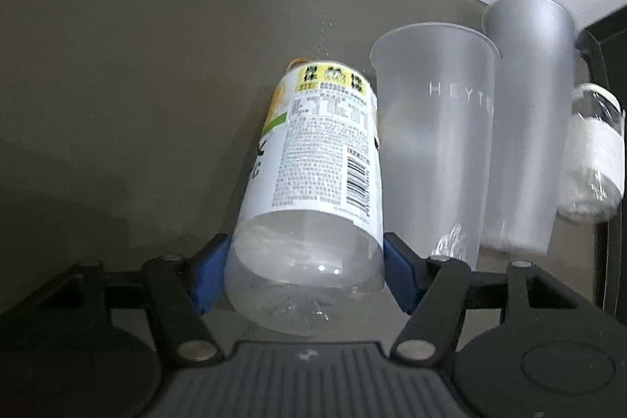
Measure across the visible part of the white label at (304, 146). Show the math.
True size ≈ 5.1 cm
Opposite edges: (260, 140), (377, 156)
Size in pixels = √((377 − 260)² + (156 − 140)²) = 118 px
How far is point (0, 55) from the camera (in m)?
0.07
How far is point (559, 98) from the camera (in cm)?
23.1
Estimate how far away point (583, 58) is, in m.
0.35
